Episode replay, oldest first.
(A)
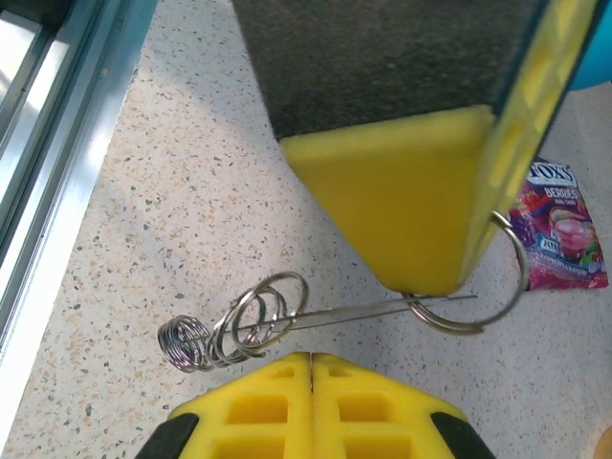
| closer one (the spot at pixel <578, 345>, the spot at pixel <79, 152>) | The spot at pixel <79, 152>. |
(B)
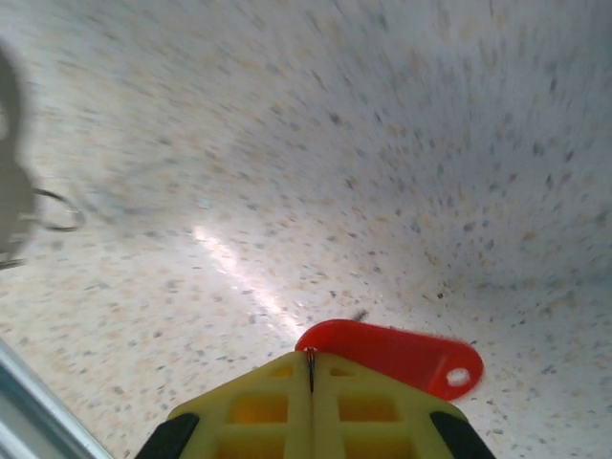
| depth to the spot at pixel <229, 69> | 14 cm. |
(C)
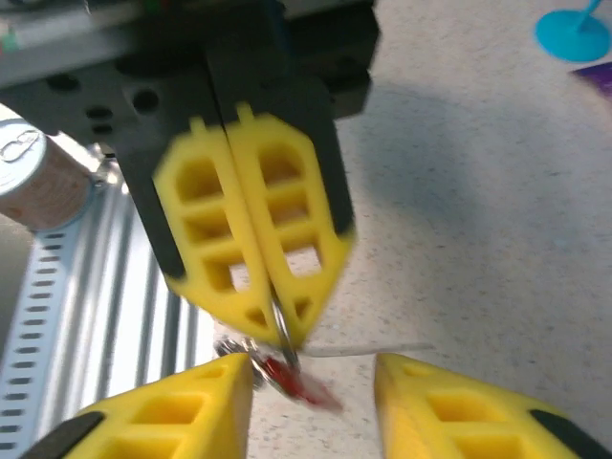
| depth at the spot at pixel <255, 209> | 9 cm. |
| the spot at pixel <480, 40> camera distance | 39 cm. |
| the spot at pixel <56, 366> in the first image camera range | 19 cm. |
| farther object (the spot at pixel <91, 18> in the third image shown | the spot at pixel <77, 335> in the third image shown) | The spot at pixel <77, 335> in the third image shown. |
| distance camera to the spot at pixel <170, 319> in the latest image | 30 cm. |
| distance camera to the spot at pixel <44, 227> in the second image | 17 cm. |
